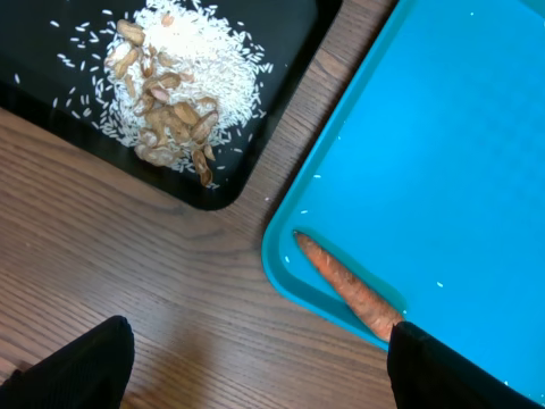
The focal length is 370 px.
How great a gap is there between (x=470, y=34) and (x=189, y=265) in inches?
11.29

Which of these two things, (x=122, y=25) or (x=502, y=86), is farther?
(x=502, y=86)

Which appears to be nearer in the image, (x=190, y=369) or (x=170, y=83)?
(x=170, y=83)

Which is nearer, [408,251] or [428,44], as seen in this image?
[428,44]

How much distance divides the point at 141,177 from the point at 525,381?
0.39m

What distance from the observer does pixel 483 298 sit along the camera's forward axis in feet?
1.07

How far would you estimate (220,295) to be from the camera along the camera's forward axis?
0.32 metres

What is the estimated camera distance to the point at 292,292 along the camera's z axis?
0.30 meters

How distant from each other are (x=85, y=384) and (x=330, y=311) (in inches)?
10.12

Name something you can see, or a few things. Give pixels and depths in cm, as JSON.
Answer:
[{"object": "carrot", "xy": [353, 292], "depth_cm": 29.6}, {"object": "teal tray", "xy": [466, 170], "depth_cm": 30.3}, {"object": "black tray", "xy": [0, 57], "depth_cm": 26.7}]

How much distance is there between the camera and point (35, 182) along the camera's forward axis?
0.29m

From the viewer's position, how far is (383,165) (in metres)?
0.30

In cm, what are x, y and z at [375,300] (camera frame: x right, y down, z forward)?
(8.3, 7.7, 29.9)

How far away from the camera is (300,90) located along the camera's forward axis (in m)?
0.29

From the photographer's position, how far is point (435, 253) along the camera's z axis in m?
0.32

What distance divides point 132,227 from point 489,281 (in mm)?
309

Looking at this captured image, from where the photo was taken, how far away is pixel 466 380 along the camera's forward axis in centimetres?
6.5

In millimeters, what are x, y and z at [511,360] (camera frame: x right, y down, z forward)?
(220, 144, 341)
